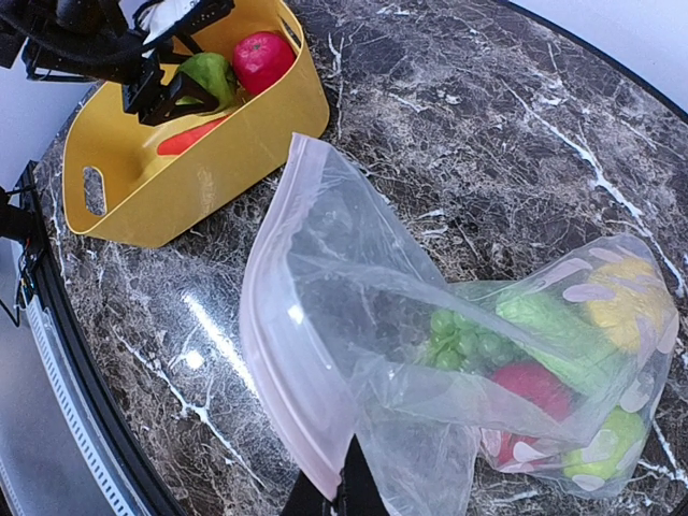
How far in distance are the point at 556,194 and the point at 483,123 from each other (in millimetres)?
100

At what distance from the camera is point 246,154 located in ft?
1.063

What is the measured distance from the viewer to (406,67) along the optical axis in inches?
14.54

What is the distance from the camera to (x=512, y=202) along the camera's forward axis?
304 millimetres

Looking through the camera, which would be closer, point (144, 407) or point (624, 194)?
point (624, 194)

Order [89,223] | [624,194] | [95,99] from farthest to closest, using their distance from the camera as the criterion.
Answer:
[95,99], [89,223], [624,194]

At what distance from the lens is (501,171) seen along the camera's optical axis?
12.30 inches

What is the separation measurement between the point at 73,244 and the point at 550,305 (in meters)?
0.629

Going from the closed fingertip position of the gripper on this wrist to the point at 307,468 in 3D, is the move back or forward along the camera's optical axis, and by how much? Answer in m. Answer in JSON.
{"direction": "back", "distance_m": 0.021}

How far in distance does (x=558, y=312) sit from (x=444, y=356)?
90 mm

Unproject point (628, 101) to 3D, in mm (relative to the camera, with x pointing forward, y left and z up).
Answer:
(281, -314, 167)

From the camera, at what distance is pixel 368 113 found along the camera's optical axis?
1.213 feet

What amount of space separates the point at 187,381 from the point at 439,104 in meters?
0.396

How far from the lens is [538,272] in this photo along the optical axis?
0.279 meters

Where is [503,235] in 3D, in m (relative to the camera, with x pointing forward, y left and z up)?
(0.300, -0.149, 0.020)

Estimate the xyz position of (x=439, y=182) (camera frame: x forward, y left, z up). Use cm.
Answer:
(32.9, -9.8, 7.1)

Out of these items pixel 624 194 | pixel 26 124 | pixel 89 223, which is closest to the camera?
pixel 624 194

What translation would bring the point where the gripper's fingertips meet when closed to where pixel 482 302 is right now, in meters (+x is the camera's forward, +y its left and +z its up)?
(0.181, -0.117, 0.017)

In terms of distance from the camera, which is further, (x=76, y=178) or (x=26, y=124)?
(x=26, y=124)

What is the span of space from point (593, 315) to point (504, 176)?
15.4cm

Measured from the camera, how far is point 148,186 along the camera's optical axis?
29.1cm

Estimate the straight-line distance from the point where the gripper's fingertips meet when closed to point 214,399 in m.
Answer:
0.300

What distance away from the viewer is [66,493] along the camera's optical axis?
1.286 feet

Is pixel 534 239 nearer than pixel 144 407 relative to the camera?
Yes

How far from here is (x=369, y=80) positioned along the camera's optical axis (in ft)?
1.247

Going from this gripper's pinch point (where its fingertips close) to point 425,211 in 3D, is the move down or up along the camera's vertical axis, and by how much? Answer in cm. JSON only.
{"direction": "up", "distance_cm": 9.5}

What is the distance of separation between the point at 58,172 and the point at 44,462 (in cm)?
53.1
